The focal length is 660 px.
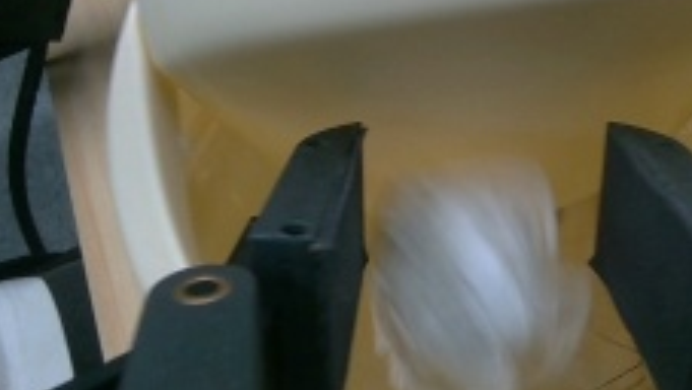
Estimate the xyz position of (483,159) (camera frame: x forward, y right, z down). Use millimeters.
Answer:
(99, 21, -5)

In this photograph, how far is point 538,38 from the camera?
0.302 ft

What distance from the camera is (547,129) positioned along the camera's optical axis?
9.4cm

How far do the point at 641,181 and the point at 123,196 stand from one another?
0.077 meters

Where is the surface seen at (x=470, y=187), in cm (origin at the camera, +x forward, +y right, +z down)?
(9.9, 1.9, -0.1)

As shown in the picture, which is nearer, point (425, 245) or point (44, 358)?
point (425, 245)

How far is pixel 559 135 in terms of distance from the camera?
3.74 inches

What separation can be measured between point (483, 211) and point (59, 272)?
329 millimetres

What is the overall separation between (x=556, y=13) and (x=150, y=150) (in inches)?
2.54

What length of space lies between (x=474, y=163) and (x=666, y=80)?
0.030 meters

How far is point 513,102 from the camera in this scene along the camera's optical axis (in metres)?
0.103

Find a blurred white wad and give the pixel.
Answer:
[477,297]

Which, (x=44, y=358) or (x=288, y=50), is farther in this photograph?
(x=44, y=358)

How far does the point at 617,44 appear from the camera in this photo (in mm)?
92

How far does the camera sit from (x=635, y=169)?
0.265 feet

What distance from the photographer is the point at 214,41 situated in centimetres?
9.9

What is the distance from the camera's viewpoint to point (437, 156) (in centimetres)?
10.0
